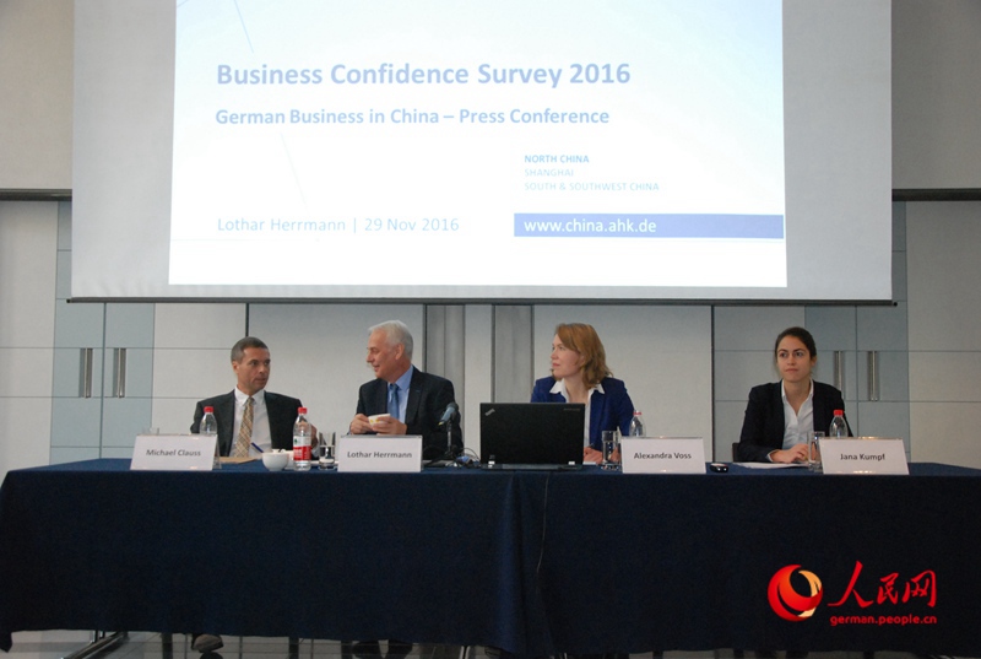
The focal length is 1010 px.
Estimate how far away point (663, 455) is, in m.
3.559
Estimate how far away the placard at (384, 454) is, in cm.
362.4
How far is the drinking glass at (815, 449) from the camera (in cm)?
371.0
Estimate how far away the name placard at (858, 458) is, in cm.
361.4
